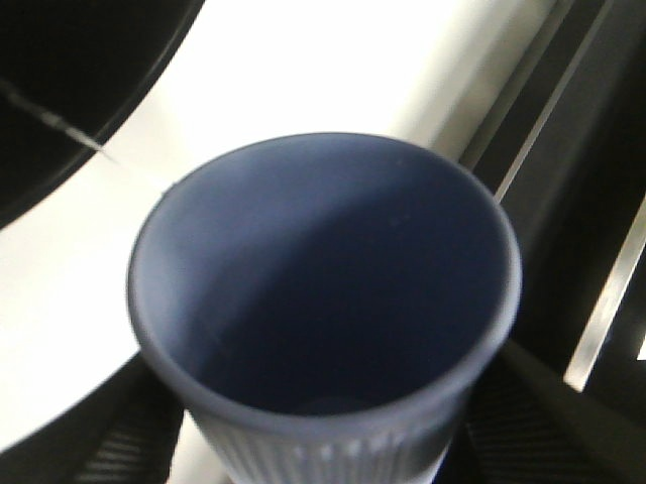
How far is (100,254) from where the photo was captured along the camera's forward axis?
356 mm

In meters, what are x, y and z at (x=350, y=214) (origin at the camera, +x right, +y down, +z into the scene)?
(0.007, -0.005, 0.155)

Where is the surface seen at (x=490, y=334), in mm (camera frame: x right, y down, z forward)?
(34, 21, 103)

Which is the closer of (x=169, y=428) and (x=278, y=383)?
(x=169, y=428)

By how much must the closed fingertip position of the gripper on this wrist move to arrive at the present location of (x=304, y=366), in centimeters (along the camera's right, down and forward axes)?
(-0.9, 1.7, 6.1)

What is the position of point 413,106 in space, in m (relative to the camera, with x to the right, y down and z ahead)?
(0.074, -0.107, 0.422)

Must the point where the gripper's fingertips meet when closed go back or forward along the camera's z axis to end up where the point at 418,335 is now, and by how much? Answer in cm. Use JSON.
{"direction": "forward", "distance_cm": 3.8}

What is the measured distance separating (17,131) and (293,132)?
24.3 centimetres

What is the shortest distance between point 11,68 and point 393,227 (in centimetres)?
14.6

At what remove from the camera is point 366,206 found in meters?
0.152

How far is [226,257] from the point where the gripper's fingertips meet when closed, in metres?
0.047

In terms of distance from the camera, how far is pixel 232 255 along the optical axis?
0.146m

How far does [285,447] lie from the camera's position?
8.2 centimetres

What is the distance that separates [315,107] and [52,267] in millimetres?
229

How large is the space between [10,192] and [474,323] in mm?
151

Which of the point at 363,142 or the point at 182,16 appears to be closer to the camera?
the point at 363,142

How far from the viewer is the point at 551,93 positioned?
0.356 m

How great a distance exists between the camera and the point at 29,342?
338 mm

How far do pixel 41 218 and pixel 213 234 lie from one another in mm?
271

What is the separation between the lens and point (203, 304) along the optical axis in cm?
13.6

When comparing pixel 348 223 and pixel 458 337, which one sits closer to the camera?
pixel 458 337

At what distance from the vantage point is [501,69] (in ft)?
1.466

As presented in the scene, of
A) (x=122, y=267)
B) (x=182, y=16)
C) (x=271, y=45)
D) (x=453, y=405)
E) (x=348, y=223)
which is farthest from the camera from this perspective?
(x=271, y=45)

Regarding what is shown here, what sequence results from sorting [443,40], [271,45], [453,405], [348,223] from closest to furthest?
[453,405]
[348,223]
[271,45]
[443,40]

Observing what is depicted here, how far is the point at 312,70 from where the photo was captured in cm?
40.8

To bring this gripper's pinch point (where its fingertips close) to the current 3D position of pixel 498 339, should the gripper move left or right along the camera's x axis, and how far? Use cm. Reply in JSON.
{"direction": "right", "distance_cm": 3.4}

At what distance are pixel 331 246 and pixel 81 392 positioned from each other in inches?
10.64
